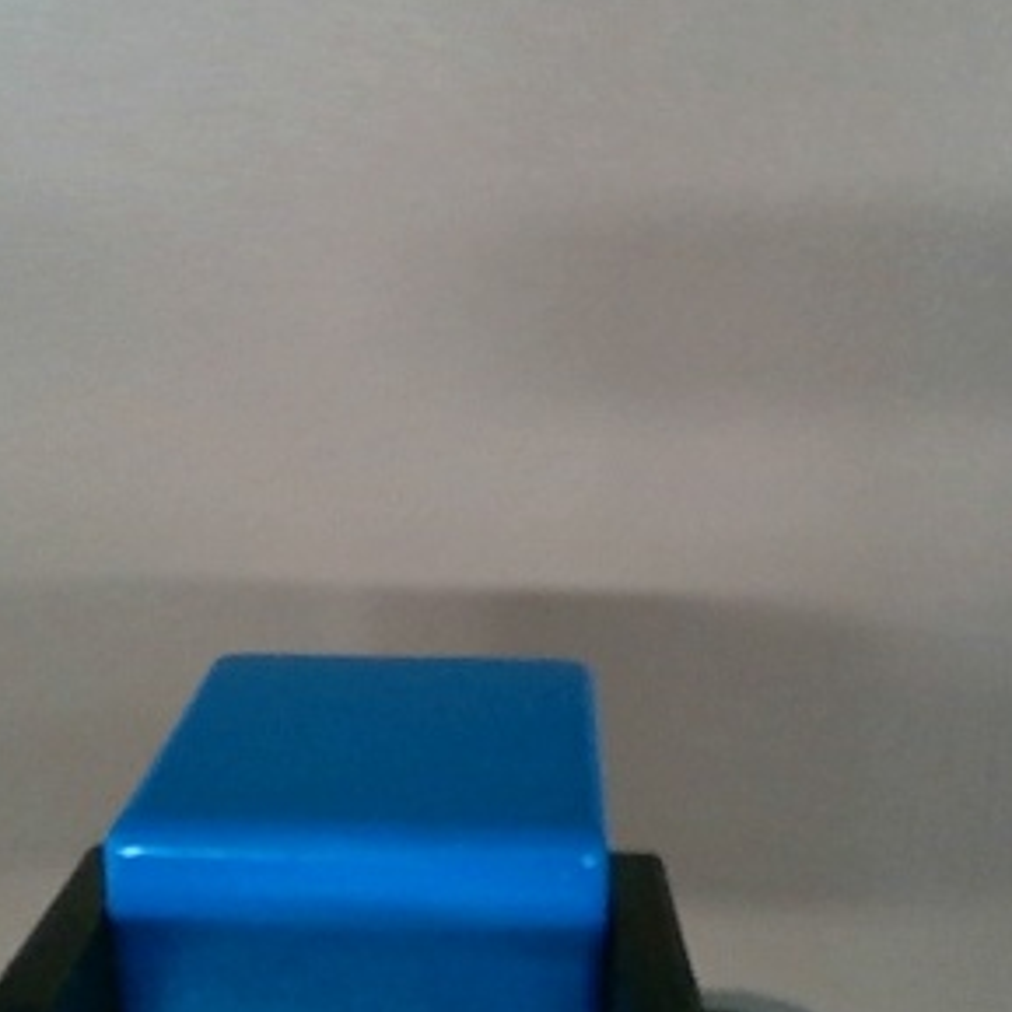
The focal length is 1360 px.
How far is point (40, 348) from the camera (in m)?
0.226
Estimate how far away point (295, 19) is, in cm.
20.9
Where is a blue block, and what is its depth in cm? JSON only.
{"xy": [358, 863], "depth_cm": 13.3}
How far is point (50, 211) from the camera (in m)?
0.220
